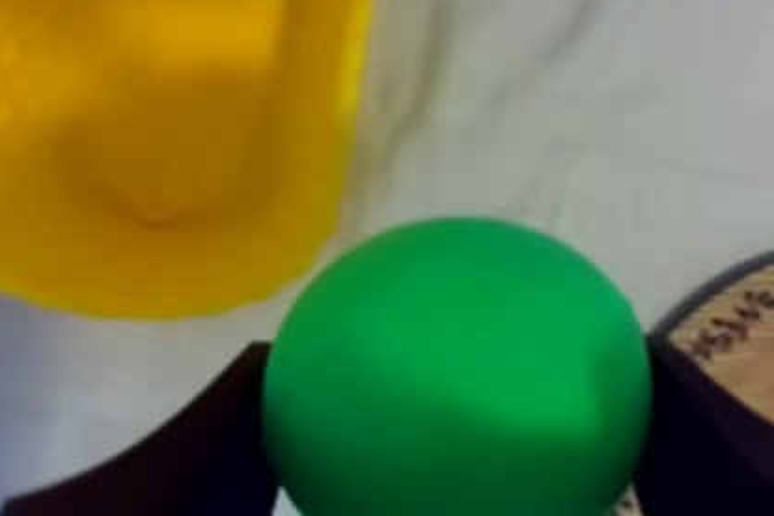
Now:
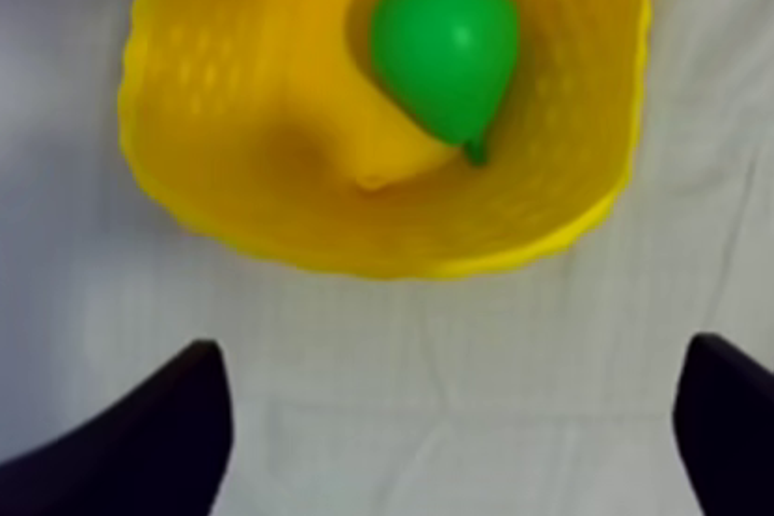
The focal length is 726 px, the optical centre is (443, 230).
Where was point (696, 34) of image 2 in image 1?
[498, 58]
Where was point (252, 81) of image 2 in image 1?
[47, 108]
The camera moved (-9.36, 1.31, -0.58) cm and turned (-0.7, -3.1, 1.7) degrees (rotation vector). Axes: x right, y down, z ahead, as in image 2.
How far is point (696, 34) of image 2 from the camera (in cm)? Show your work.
In image 1: (498, 58)
Lens distortion: too large to triangulate
Depth by eye: about 37.0 cm
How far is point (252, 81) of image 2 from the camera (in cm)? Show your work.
In image 1: (47, 108)
Lens distortion: too large to triangulate
Depth by eye: about 34.3 cm
